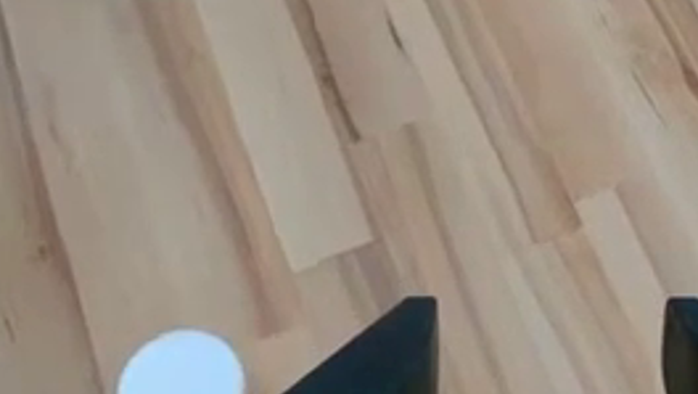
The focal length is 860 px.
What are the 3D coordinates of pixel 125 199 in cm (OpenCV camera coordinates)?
(-10.3, 0.1, 42.8)

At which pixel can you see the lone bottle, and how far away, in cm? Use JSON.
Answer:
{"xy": [181, 392], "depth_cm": 32.3}

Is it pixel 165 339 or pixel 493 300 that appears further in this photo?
pixel 493 300

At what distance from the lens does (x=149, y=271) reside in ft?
1.362

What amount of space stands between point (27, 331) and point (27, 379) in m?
0.021

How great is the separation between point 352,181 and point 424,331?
1.084 feet

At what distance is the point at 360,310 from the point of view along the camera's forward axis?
401 mm

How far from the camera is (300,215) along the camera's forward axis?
1.376 ft

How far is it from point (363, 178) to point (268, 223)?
0.050m

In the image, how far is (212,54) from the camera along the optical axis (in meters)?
0.453

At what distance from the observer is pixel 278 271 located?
0.411 meters

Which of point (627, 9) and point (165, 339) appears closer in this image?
point (165, 339)

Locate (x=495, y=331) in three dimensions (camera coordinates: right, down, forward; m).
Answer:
(0.069, 0.062, 0.393)

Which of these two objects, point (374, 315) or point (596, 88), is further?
point (596, 88)

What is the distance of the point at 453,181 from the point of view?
1.380 feet

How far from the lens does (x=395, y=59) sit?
17.57 inches

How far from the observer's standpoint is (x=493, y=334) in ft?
1.289

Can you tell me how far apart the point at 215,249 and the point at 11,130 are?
119mm
